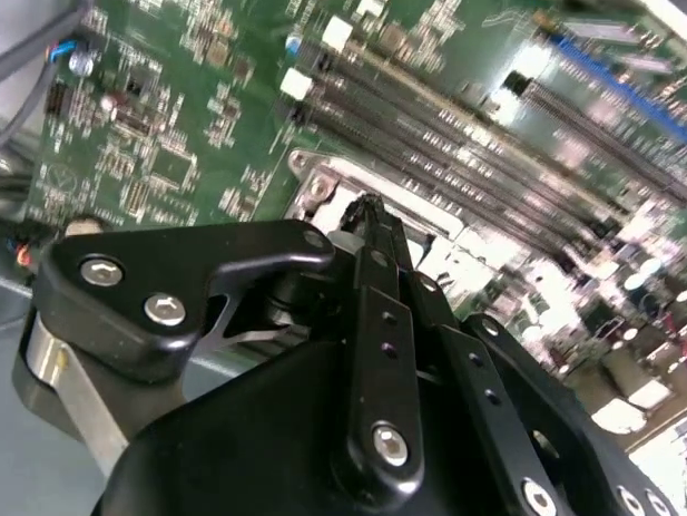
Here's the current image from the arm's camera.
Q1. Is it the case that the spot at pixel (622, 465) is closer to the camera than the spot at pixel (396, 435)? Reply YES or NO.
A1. NO

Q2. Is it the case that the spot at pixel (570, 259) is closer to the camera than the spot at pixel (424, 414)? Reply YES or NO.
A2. NO

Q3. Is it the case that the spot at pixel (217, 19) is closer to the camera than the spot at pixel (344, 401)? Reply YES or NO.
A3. NO

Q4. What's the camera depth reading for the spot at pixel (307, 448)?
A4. approx. 2.6 inches

